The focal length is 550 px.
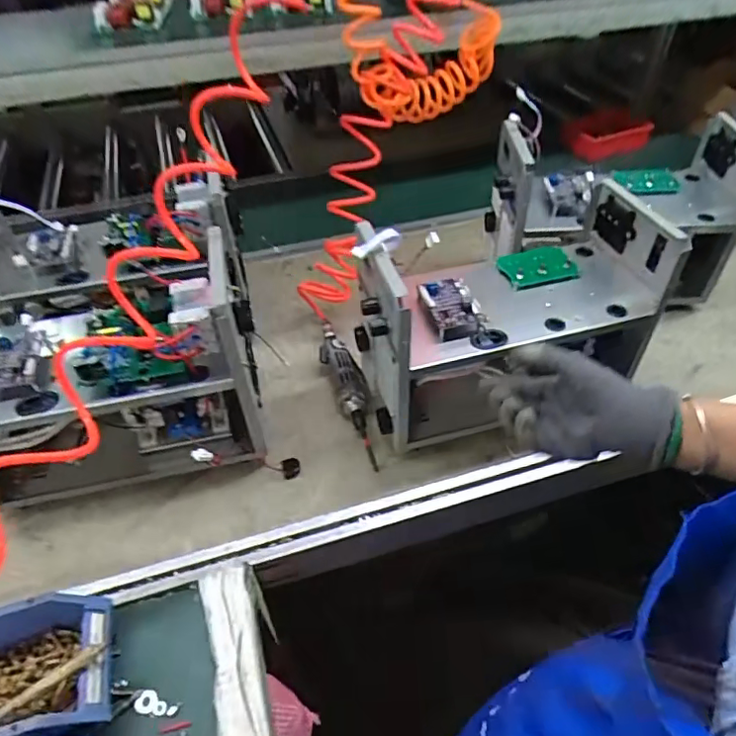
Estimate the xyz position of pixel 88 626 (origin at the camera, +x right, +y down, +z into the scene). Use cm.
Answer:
(-28.5, 26.4, 56.2)

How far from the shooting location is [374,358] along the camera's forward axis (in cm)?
81.6

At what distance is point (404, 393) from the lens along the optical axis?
69.5 centimetres

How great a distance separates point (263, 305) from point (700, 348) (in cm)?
76.1

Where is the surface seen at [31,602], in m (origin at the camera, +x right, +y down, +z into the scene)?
(-0.337, 0.235, 0.551)

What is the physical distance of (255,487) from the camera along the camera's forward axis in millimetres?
748

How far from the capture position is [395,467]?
2.486 feet

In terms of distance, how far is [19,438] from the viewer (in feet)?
2.205

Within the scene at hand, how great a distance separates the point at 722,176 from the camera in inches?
35.36

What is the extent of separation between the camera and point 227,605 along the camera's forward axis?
613mm

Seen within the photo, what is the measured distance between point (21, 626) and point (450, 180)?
3.963 feet

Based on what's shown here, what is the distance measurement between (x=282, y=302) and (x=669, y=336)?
2.240 ft

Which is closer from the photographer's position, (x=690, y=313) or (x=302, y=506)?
(x=302, y=506)

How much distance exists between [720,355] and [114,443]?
0.933m

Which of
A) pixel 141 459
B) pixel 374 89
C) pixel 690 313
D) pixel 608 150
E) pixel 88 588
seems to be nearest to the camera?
pixel 88 588

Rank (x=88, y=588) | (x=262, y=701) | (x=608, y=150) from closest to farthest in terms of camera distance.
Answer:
(x=262, y=701) → (x=88, y=588) → (x=608, y=150)

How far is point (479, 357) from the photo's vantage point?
0.672m

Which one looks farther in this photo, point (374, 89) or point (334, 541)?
point (374, 89)

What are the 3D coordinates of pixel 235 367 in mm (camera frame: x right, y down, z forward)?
(-160, -1, 666)

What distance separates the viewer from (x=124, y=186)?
1895 mm

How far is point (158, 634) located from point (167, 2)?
1157 mm

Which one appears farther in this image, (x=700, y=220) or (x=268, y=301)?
(x=268, y=301)

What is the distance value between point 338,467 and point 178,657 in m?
0.301
